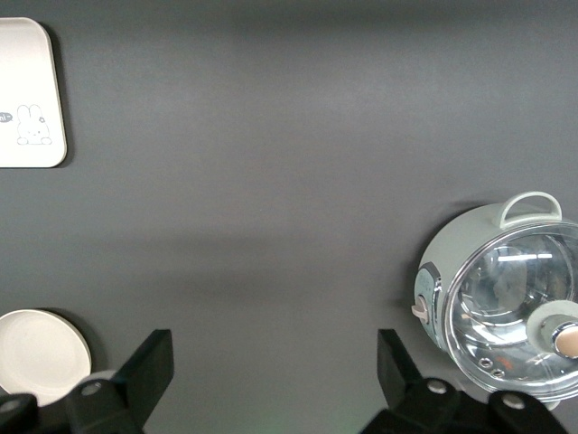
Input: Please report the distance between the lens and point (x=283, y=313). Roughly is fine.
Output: 24 inches
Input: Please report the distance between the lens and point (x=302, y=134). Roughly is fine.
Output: 21 inches
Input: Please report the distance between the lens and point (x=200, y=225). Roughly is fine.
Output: 23 inches
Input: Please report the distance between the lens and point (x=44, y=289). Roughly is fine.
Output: 25 inches
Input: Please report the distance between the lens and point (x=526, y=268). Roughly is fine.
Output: 20 inches
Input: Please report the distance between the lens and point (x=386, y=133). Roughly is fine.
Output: 21 inches
